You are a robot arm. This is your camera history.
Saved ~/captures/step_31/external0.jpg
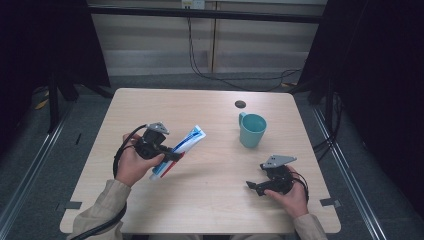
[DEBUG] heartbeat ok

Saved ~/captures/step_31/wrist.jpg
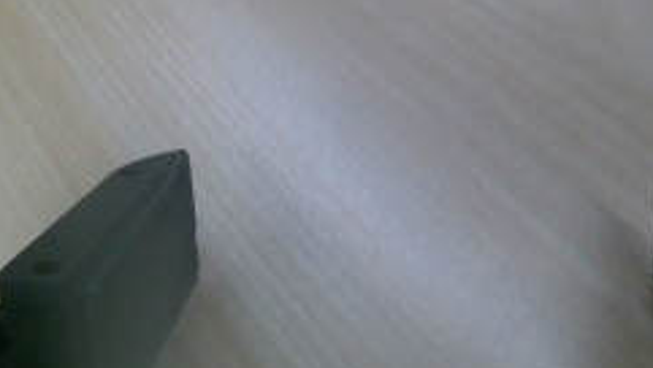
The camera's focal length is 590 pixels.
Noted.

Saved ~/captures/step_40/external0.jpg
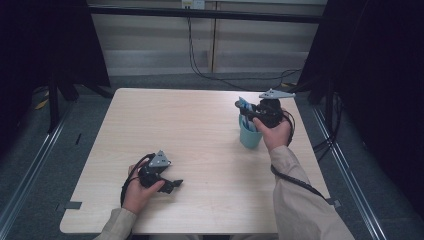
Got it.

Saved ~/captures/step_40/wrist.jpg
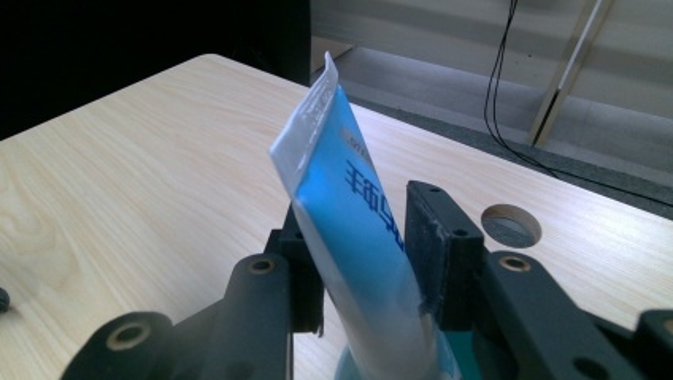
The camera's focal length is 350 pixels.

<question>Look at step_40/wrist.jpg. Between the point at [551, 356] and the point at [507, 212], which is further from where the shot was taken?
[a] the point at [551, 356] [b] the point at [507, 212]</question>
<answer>b</answer>
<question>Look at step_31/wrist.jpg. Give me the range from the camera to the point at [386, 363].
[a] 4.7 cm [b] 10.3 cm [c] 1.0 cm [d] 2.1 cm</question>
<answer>b</answer>
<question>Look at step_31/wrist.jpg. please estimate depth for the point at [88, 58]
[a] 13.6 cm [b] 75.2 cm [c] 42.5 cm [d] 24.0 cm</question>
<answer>a</answer>
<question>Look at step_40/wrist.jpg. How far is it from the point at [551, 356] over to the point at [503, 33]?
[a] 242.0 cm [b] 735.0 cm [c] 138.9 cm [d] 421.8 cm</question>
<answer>c</answer>
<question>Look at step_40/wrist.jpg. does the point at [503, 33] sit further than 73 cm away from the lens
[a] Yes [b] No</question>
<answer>a</answer>
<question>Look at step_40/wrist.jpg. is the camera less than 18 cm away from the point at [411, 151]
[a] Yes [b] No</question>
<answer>b</answer>
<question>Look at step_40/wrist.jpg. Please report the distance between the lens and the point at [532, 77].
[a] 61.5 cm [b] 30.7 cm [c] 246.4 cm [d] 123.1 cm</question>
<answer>d</answer>
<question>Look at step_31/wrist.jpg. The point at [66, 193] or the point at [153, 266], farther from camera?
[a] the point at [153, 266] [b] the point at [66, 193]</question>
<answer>b</answer>
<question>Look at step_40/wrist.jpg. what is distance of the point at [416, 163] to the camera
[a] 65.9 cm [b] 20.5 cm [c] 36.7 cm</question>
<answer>c</answer>
